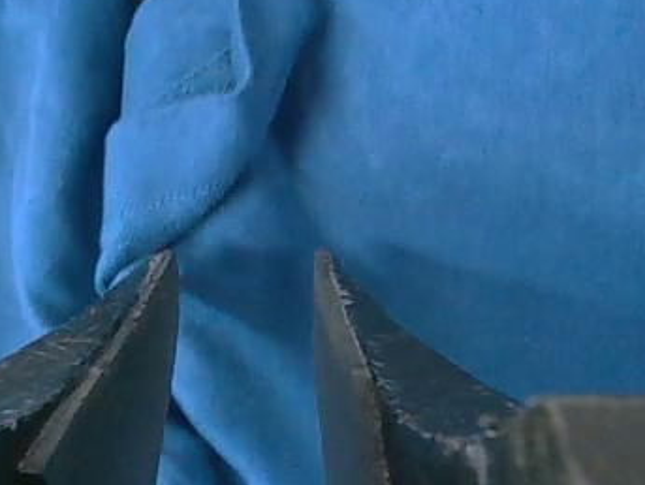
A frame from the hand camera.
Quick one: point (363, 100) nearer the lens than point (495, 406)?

No

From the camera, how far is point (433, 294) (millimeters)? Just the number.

161

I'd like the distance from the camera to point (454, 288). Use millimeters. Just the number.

158

